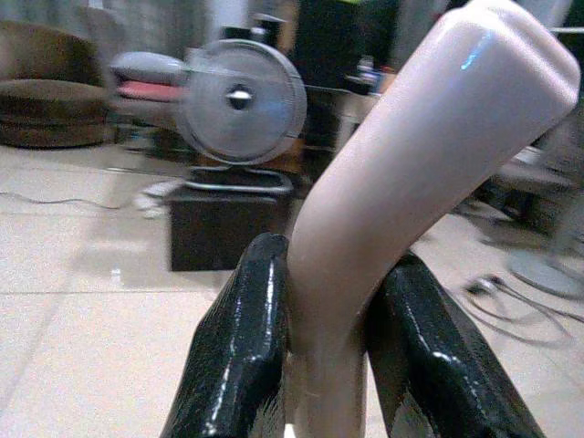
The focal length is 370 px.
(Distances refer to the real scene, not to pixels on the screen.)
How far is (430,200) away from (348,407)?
57 millimetres

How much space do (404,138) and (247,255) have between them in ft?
0.121

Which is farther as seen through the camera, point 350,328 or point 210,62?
point 210,62

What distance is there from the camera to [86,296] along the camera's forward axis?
1055mm

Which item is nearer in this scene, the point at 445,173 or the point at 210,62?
the point at 445,173

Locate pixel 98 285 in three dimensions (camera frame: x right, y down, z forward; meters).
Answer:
(-0.571, 0.210, 1.097)

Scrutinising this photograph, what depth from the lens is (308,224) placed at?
0.071 metres

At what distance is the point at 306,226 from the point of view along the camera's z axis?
0.234ft

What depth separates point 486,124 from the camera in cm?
6.0

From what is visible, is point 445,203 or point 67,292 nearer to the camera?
point 445,203

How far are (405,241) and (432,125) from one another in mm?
21

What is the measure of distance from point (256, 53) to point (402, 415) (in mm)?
1227

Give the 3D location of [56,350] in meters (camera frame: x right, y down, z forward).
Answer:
(-0.579, 0.337, 0.913)

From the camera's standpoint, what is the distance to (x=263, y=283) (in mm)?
66

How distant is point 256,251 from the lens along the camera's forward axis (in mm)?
74

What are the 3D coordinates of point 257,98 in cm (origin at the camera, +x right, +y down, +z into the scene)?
(-10.0, -36.0, 114.3)

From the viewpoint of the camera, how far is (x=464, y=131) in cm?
6.0

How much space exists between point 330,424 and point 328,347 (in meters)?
0.029

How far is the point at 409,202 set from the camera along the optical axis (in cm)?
6.3

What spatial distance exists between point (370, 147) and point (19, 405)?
1.052m

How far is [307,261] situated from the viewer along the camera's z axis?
0.071m
